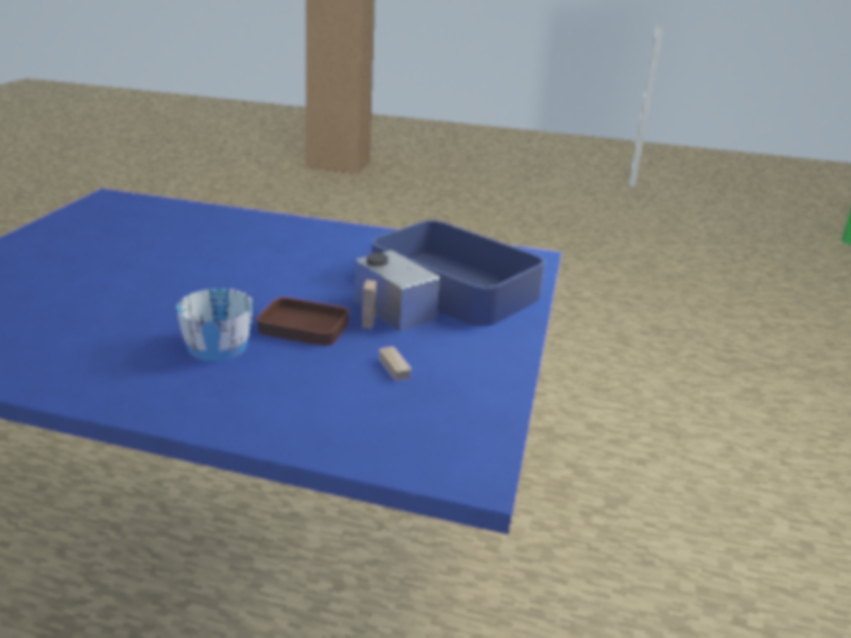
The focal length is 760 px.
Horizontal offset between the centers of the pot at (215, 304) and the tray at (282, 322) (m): 0.140
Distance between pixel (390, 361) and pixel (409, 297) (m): 0.136
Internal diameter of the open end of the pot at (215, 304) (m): 0.104
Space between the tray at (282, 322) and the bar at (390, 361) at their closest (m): 0.078
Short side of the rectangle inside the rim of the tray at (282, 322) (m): 0.084
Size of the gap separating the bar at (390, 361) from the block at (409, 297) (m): 0.076
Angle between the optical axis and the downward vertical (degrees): 62
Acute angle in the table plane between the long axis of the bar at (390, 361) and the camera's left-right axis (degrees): 65
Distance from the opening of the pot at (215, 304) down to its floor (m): 0.065
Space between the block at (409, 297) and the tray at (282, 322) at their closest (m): 0.049
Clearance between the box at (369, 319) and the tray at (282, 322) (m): 0.022
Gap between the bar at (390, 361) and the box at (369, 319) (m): 0.089
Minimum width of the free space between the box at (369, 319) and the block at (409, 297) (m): 0.010
